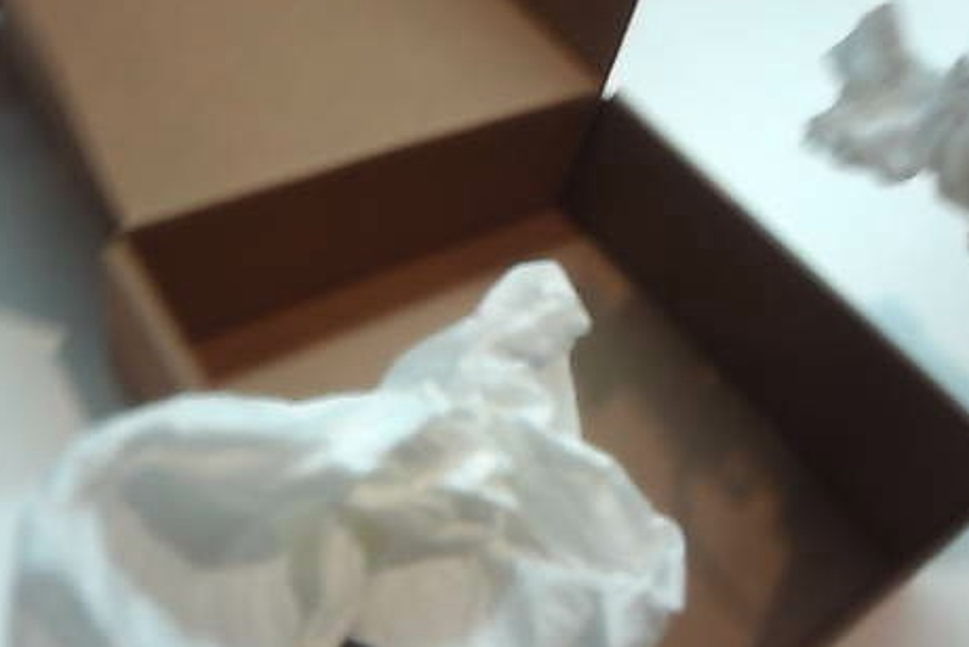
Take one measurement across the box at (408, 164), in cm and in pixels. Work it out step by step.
Real span ≈ 22.9 cm
Opposite edges: (119, 368), (632, 7)
Span in pixels = √((632 - 119)² + (368 - 7)²) = 627 px
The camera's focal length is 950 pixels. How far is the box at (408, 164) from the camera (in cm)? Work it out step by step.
Distance from the camera = focal length × real span / span in pixels = 950 × 22.9 / 627 = 34.7 cm
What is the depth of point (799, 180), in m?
0.464
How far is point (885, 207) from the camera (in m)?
0.465
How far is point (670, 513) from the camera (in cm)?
31.8
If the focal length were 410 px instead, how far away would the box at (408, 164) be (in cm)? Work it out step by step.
Distance from the camera = focal length × real span / span in pixels = 410 × 22.9 / 627 = 15.0 cm
